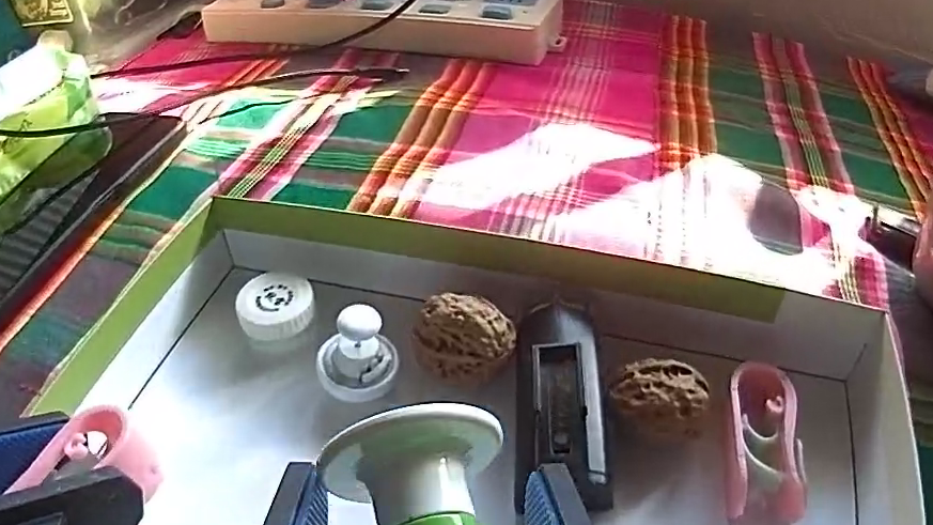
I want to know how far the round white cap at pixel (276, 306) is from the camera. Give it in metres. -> It's 0.212 m away.
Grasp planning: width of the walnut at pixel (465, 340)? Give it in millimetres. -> My estimate is 31 mm.
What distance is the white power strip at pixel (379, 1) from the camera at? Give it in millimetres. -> Roughly 397 mm from the viewpoint.
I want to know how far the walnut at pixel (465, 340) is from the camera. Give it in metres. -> It's roughly 0.190 m from the lens.
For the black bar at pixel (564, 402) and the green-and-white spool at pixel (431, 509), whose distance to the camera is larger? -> The black bar is more distant.
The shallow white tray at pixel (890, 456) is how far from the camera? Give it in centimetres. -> About 14.8 cm.
